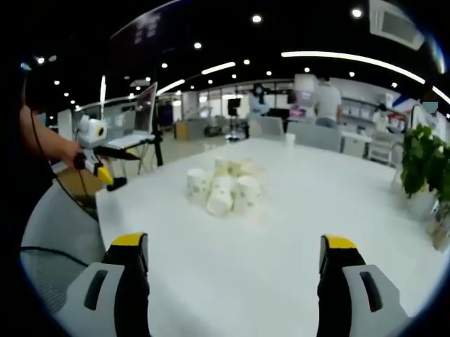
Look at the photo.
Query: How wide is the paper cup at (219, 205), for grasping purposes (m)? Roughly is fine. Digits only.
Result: 0.05
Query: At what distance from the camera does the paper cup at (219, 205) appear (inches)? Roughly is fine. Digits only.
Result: 13
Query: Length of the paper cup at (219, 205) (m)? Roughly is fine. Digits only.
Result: 0.11
